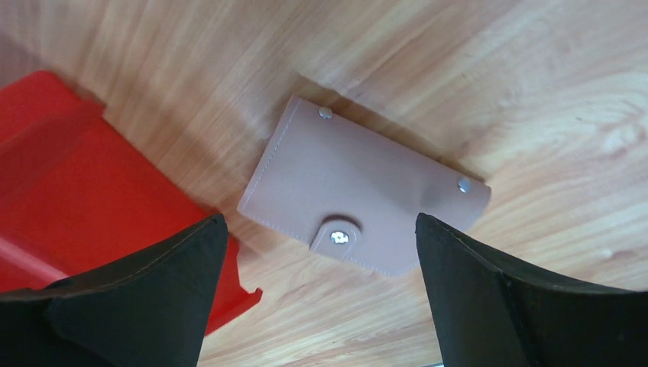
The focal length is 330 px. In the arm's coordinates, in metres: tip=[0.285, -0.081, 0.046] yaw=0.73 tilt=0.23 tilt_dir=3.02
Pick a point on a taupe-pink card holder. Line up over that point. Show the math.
Taupe-pink card holder: at (341, 190)
Going straight down, the gripper lands at: (313, 198)
Gap right in the picture ≈ 0.014 m
Gap up in the picture ≈ 0.006 m
Picture right, in the arm's axes = (cos(yaw), sin(yaw)) = (cos(0.73), sin(0.73)) = (0.745, 0.667)
Picture up, in the arm's axes = (-sin(yaw), cos(yaw)) = (-0.667, 0.745)
Move = gap right × picture right + gap up × picture up = 0.014 × (0.745, 0.667) + 0.006 × (-0.667, 0.745) = (0.006, 0.014) m
Goal = tip + move = (0.285, -0.081) + (0.006, 0.014) = (0.291, -0.067) m
Length of the move = √(0.006² + 0.014²) = 0.015 m
Lined up already (within 0.02 m)? 0.015 < 0.02, so yes
